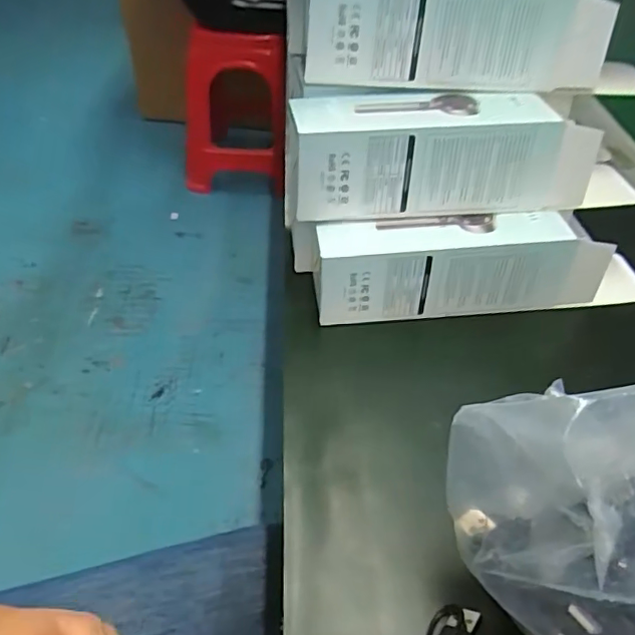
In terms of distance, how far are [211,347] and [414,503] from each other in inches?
46.29

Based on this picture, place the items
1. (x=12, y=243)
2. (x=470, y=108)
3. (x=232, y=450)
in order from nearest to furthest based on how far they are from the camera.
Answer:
(x=470, y=108) < (x=232, y=450) < (x=12, y=243)

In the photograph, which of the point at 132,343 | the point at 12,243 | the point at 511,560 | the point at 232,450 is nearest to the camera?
the point at 511,560

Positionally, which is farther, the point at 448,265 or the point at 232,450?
the point at 232,450

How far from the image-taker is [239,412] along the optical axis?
4.124ft

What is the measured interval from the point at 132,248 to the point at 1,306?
0.413m

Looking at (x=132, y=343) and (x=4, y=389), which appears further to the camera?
(x=132, y=343)

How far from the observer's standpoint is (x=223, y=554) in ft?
1.618

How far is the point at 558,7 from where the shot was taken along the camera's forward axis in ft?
1.177

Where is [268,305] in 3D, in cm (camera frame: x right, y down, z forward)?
(-13.3, -3.1, 151.8)

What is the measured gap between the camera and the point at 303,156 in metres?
0.344

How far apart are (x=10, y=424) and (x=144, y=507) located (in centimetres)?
36.3

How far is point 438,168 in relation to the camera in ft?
1.179

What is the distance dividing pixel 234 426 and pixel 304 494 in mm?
954

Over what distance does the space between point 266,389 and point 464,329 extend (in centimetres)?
94.9

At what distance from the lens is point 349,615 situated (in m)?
0.251

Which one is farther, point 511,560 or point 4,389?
point 4,389

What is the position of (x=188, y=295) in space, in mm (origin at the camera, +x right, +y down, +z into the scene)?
(-361, -61, 1561)

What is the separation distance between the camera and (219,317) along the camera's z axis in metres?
1.503

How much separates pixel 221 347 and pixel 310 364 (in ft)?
3.563

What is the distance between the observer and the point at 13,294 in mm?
1514

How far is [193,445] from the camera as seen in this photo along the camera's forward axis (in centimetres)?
118.9

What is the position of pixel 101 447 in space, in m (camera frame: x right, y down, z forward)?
(-0.464, 0.280, 1.177)
